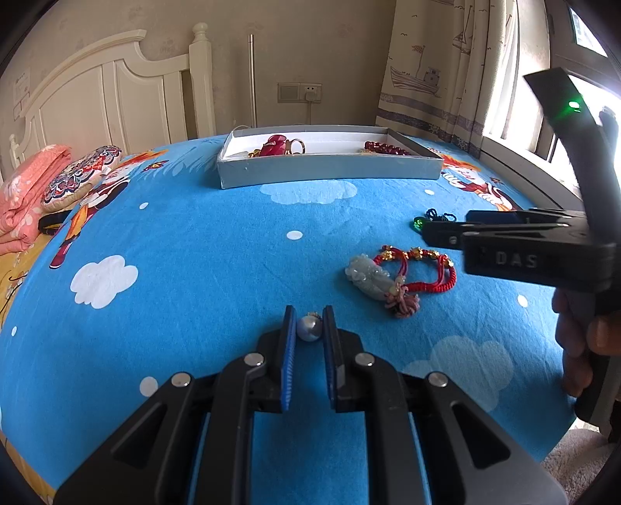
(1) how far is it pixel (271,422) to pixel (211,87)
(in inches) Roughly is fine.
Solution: 40 inches
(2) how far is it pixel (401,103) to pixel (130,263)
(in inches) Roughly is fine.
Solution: 31 inches
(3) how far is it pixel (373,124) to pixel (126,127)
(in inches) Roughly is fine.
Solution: 43 inches
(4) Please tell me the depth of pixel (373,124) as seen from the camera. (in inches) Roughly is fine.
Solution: 36 inches
